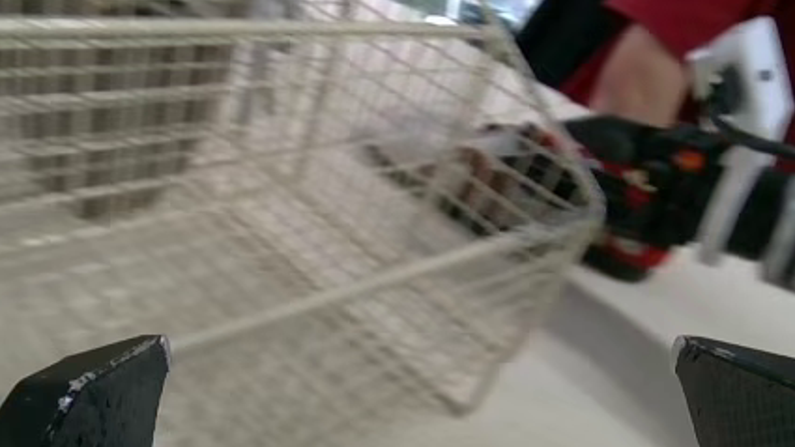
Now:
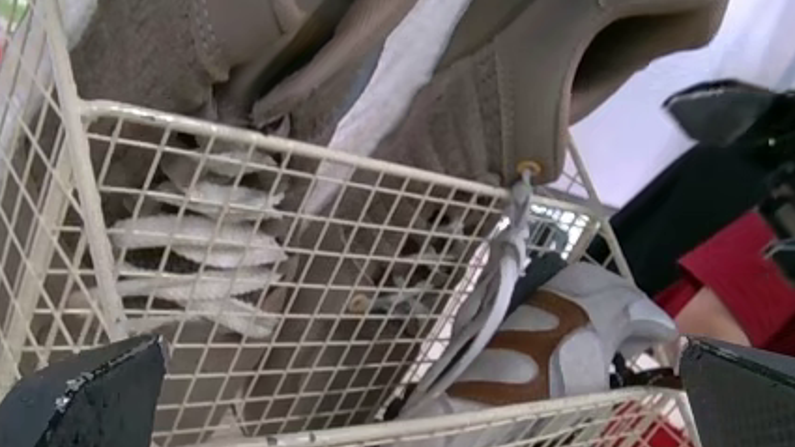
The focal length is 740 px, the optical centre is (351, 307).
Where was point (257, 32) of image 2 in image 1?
out of view
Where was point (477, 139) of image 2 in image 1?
out of view
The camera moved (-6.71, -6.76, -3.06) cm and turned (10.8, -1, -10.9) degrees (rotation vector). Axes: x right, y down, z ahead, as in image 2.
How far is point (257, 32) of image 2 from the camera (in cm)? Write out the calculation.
Match in image 1: out of view, so can't triangulate
Depth by eye ≈ 16.6 cm
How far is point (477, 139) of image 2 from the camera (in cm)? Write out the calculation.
Match in image 1: out of view, so can't triangulate
Depth by eye ≈ 25.2 cm
